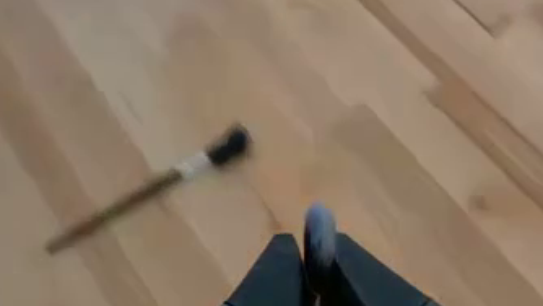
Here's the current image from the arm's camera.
Is the distance from the camera to point (69, 88) smaller than the distance from the camera to point (537, 23)? (Y/N)
N

What is the distance between the camera and point (525, 184)? (Unit: cm)
30.3 cm

How far is it from point (525, 184) over to point (69, 88)? (Unit: cm)
31.1 cm

Does the gap between the lens and point (51, 113) exceed 16 cm? (Y/N)
Y

Along the viewing direction, how far away is point (36, 222)? (Unit: cm)
35.8 cm

